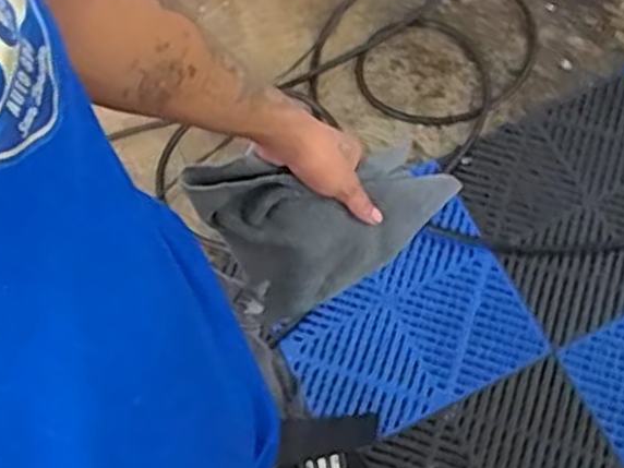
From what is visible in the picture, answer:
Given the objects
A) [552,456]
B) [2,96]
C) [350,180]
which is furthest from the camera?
[552,456]

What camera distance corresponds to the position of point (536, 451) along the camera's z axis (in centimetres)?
126.9

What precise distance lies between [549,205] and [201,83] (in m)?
1.042

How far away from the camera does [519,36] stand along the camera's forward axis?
5.246ft

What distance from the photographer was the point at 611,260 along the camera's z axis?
1383 mm

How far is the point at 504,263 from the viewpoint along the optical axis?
1381 millimetres

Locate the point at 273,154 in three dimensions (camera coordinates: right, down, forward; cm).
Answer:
(-3.1, -6.4, 64.2)

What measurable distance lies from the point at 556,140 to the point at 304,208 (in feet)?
3.050

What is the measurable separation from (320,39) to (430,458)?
0.840 metres

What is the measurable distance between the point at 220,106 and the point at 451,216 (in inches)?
35.31

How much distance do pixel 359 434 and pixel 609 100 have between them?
76.9 cm

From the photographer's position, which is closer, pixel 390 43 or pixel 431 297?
pixel 431 297

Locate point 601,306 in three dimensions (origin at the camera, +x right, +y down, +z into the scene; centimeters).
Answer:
(48.6, 12.0, 134.8)

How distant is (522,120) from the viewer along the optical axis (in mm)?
1496

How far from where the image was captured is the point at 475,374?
132.6cm

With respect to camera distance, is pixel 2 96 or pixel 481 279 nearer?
pixel 2 96

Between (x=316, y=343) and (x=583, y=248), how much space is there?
49.0 cm

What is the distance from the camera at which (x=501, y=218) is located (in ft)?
4.672

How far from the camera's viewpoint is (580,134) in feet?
4.812

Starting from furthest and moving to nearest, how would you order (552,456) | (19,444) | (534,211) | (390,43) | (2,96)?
(390,43) → (534,211) → (552,456) → (19,444) → (2,96)

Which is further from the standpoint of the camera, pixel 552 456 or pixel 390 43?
pixel 390 43

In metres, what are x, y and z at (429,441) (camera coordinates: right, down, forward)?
(0.189, 0.333, 1.300)

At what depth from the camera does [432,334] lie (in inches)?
53.19
